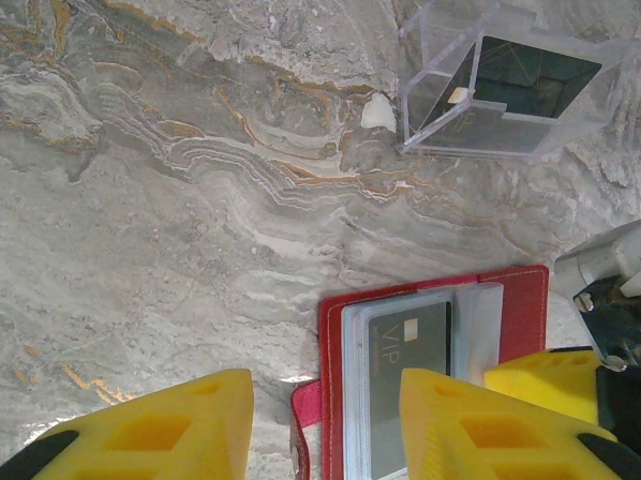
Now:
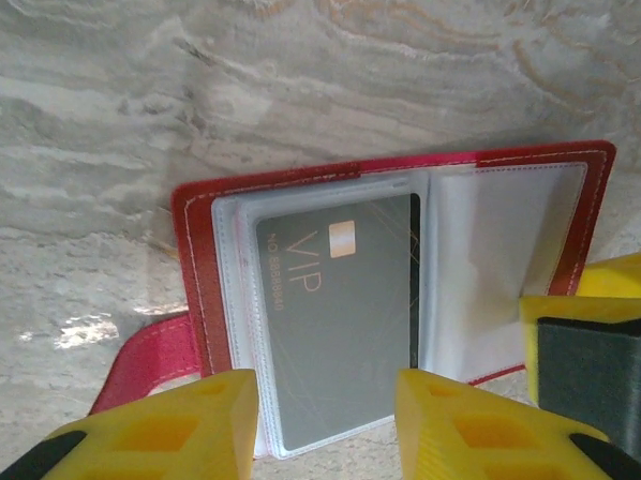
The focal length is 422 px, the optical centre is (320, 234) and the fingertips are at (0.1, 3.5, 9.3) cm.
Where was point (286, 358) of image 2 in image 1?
[377, 409]
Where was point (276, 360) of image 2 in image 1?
[371, 411]
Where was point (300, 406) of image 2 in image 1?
[383, 445]
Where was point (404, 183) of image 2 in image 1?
[443, 295]
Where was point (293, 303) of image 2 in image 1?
[383, 371]
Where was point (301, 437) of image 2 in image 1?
[383, 470]
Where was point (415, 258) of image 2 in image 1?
[448, 342]
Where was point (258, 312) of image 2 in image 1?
[365, 377]
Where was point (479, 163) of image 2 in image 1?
[479, 281]
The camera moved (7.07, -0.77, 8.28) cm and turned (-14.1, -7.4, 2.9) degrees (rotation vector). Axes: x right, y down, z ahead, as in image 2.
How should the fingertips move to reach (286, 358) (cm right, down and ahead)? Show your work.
In image 1: (377, 409)
Lens distortion: small
With the camera's turn undone = (377, 409) rotated by (14.1, 7.4, -2.9) degrees = (434, 295)
Shift in x = 434 - 286 = 148 px
Pixels from centre = 434 - 320 = 114 px
Depth = (focal length · move right - pixels from centre · move ahead) / shift = (422 · 7.07 - 114 · 8.28) / 148 = (2983.54 - 943.92) / 148 = 2039.62 / 148 = 13.8 cm
Right of the camera = (x - centre x) · depth / focal length = (286 - 320) · 13.8 / 422 = -1.1 cm
Down from the camera = (y - centre y) · depth / focal length = (358 - 234) · 13.8 / 422 = 4.1 cm
From the fingertips = (right, down, depth) - fingertips = (-1.1, 4.1, 13.8) - (0.1, 3.5, 9.3) = (-1.2, 0.6, 4.5) cm
Between the fingers? no
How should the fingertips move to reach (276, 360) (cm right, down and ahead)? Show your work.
In image 1: (371, 411)
Lens distortion: small
With the camera's turn undone = (371, 411) rotated by (14.1, 7.4, -2.9) degrees = (428, 297)
Shift in x = 428 - 276 = 152 px
Pixels from centre = 428 - 320 = 108 px
Depth = (focal length · move right - pixels from centre · move ahead) / shift = (422 · 7.07 - 108 · 8.28) / 152 = (2983.54 - 894.24) / 152 = 2089.3 / 152 = 13.7 cm
Right of the camera = (x - centre x) · depth / focal length = (276 - 320) · 13.7 / 422 = -1.4 cm
Down from the camera = (y - centre y) · depth / focal length = (360 - 234) · 13.7 / 422 = 4.1 cm
From the fingertips = (right, down, depth) - fingertips = (-1.4, 4.1, 13.7) - (0.1, 3.5, 9.3) = (-1.5, 0.6, 4.4) cm
Between the fingers? no
